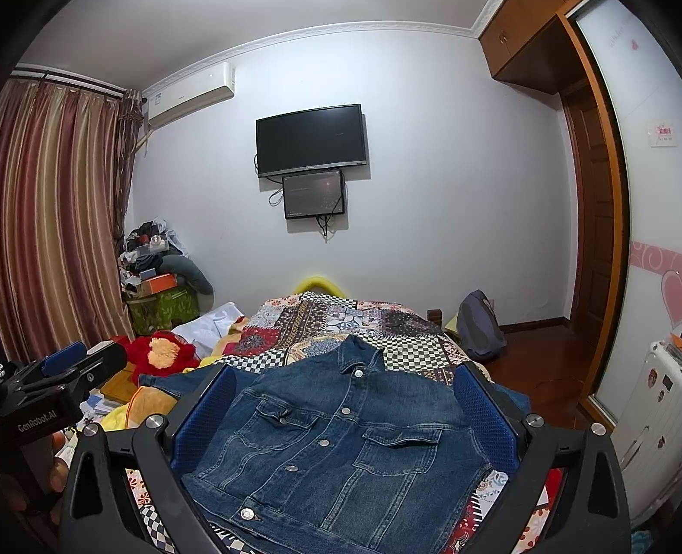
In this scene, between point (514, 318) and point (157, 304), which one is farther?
point (514, 318)

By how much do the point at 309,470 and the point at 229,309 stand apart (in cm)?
111.8

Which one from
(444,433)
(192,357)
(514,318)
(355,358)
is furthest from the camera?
(514,318)

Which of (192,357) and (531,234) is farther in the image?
(531,234)

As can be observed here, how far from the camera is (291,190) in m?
1.674

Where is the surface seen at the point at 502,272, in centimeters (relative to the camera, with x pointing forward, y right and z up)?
(174.1, 121.9, 4.1)

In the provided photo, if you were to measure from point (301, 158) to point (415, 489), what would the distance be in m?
1.783

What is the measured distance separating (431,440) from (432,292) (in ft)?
5.139

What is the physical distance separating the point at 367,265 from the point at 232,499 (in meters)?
1.665

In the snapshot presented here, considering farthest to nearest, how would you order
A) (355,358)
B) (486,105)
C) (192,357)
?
(486,105)
(192,357)
(355,358)

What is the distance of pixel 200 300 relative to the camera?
1.991 m

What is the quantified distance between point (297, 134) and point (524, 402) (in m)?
1.844

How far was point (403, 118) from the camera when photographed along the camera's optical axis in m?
1.571

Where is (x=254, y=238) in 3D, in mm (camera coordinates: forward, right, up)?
(1850, -628, 282)

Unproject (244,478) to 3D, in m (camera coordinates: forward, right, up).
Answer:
(0.278, -0.139, -0.284)

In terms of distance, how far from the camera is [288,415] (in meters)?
0.478

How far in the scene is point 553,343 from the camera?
1501mm

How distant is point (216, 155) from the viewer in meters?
1.732

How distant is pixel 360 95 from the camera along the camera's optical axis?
156.0 centimetres

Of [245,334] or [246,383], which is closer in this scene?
[246,383]

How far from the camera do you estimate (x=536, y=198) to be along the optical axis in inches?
62.29

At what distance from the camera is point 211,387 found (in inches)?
3.40

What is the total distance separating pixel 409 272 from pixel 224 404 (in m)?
1.796
